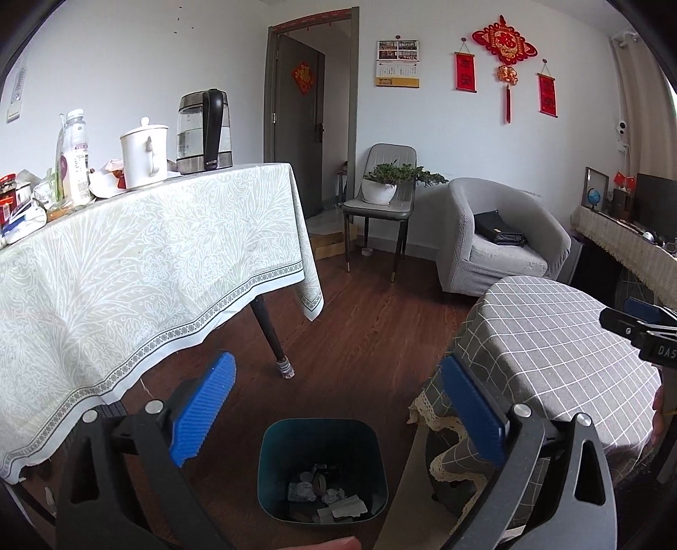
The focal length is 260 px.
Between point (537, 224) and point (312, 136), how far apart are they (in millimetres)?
2356

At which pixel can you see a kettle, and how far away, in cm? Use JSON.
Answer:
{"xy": [205, 131], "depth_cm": 44.7}

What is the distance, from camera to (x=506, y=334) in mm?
336

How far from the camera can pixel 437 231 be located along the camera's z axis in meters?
1.765

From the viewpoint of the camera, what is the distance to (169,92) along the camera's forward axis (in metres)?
1.088

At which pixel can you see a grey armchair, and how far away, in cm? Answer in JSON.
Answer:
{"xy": [505, 259], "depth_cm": 108.5}

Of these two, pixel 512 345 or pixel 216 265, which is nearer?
pixel 512 345

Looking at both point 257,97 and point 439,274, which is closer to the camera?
point 439,274

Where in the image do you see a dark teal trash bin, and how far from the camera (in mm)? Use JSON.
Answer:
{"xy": [322, 469], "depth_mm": 542}

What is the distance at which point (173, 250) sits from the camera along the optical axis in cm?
34.8

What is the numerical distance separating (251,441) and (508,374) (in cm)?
72.1

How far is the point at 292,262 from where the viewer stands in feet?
2.010

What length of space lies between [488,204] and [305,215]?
195.9cm

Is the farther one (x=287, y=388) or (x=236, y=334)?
(x=236, y=334)

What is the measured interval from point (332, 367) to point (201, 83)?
1.997m

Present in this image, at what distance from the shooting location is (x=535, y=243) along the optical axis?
3.804 feet

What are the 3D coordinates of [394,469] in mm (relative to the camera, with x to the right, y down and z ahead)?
(164, 539, 583)

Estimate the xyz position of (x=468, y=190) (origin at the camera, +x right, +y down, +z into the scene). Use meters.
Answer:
(0.830, -0.566, 1.413)

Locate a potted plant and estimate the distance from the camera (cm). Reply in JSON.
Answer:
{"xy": [383, 186], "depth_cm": 147.7}

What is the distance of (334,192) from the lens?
9.940 ft

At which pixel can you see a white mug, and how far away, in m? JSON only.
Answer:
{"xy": [144, 152], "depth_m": 0.292}

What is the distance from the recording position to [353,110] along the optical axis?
1641 millimetres

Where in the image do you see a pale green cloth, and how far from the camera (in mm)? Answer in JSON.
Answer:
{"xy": [127, 262], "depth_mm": 289}
